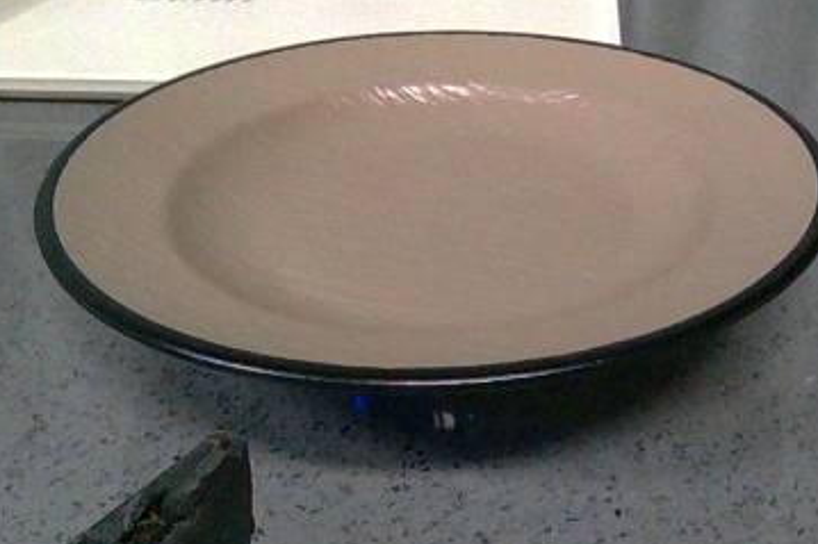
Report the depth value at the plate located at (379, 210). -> 30.5 centimetres
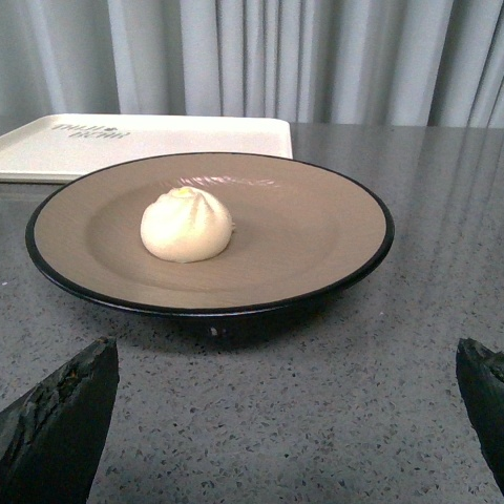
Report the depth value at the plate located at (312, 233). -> 29.1 centimetres
